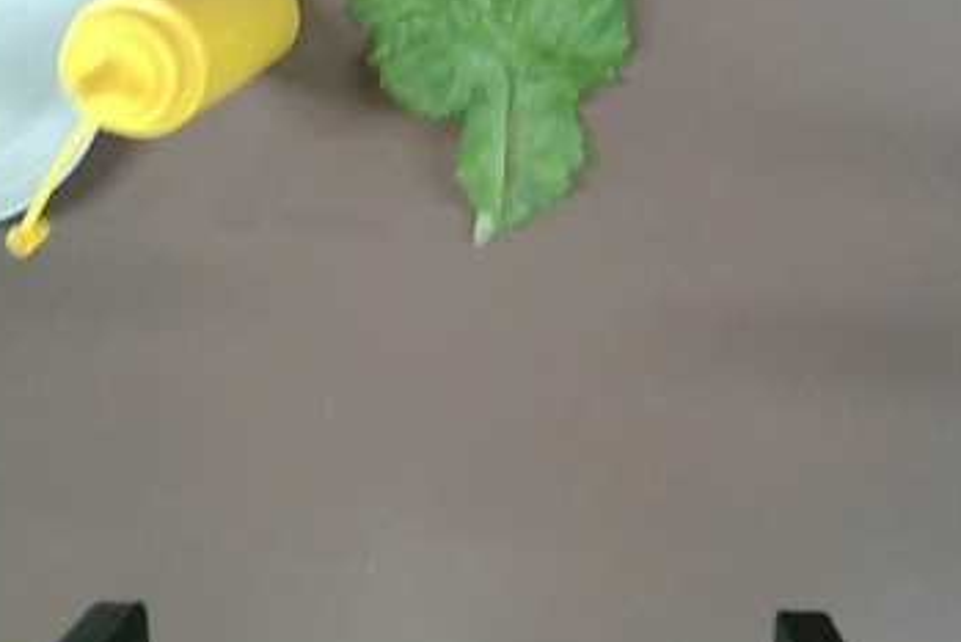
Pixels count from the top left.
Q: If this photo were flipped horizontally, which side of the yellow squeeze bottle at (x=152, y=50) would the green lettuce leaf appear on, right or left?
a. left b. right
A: a
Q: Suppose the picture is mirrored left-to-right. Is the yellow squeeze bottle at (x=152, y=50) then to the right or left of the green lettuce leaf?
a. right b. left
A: a
